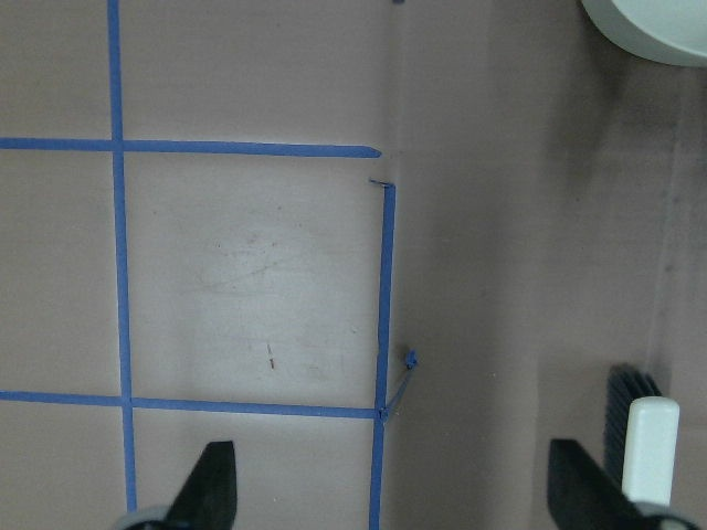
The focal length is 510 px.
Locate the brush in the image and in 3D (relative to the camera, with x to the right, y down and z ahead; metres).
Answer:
[650, 441], at (0.237, 0.141, 0.412)

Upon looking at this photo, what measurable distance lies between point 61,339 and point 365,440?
301 mm

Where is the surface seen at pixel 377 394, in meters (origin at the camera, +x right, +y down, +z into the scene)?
(0.019, 0.118, 0.475)

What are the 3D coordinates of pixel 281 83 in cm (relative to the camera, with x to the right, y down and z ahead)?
(-6.4, -15.7, 43.7)

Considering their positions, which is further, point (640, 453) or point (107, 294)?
point (107, 294)

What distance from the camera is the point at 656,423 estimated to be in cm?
41.0

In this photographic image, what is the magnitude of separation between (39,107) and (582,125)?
47.1cm

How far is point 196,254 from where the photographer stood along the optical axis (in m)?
0.464

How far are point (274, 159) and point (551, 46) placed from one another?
0.250 meters

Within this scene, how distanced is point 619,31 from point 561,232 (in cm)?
16.1

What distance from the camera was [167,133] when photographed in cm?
44.8

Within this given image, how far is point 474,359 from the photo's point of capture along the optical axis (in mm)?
466

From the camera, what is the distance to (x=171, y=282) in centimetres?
46.8

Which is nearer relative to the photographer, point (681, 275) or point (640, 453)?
point (640, 453)

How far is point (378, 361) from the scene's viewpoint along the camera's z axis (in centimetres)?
47.0

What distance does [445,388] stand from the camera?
47.1 cm

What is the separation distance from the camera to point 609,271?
0.448 meters
